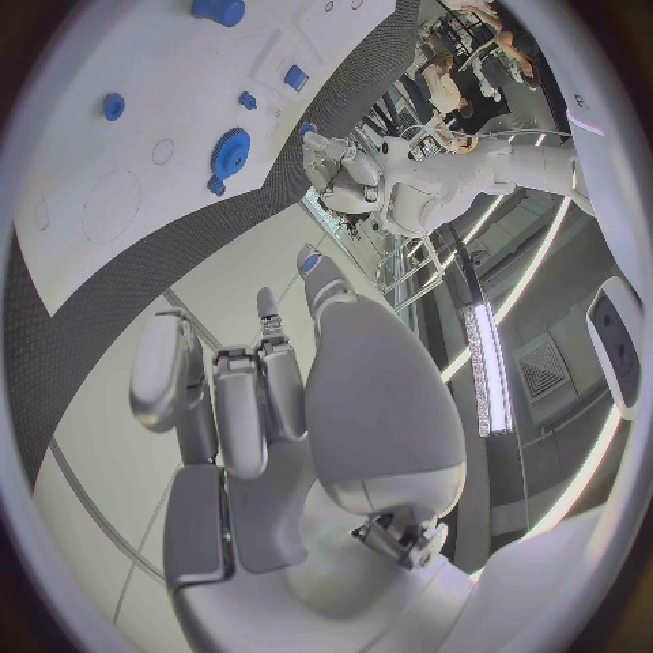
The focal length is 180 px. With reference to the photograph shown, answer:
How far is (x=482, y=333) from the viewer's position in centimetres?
48.0

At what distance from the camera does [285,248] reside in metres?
1.285

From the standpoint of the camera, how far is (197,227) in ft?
0.847

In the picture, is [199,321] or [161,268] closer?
[161,268]

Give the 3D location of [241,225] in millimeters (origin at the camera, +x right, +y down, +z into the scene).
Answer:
(-200, -206, 416)

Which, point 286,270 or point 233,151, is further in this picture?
point 286,270

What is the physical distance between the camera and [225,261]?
98.2 cm

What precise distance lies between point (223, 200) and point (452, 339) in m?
3.031

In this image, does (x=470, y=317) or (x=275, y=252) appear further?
(x=275, y=252)

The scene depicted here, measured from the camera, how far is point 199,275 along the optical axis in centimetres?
86.7

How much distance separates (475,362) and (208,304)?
4.024 ft

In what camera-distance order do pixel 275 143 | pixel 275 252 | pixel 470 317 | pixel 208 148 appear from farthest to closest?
pixel 275 252, pixel 470 317, pixel 275 143, pixel 208 148

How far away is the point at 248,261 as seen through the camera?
43.24 inches

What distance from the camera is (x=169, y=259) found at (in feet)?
0.766

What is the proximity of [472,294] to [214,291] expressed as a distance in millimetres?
1227

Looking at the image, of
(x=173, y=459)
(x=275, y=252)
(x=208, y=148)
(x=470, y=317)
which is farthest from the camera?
(x=275, y=252)

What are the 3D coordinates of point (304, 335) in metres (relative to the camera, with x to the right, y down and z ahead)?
(-0.127, 0.055, 1.426)

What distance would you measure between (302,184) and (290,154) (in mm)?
263

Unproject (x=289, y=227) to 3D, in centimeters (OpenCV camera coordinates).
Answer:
(-23.3, -58.9, 128.6)

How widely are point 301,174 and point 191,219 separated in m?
0.398

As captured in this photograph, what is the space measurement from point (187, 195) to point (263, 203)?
28.6cm

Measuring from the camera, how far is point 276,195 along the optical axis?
469 millimetres

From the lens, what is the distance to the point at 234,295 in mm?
1039
